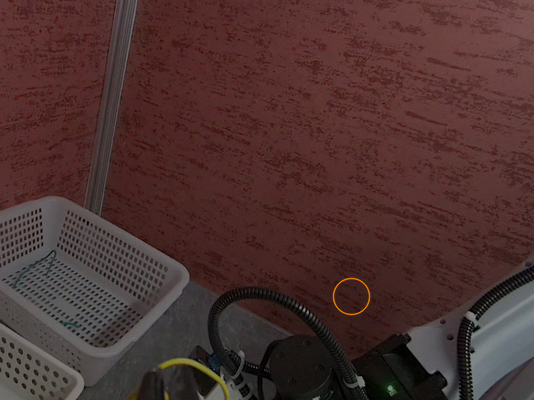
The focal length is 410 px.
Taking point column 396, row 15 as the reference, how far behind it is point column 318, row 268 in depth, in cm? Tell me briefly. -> by 16.1 cm
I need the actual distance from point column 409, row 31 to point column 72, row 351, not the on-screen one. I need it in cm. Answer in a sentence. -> They're about 71.0 cm apart.
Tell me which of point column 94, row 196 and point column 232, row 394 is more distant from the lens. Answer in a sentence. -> Point column 94, row 196 sits farther back.
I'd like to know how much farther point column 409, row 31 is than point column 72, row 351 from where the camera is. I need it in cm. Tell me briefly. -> 21.3 cm.
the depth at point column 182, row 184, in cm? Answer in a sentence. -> It's 91.9 cm away.
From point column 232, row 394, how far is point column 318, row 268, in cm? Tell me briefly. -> roughly 48.6 cm
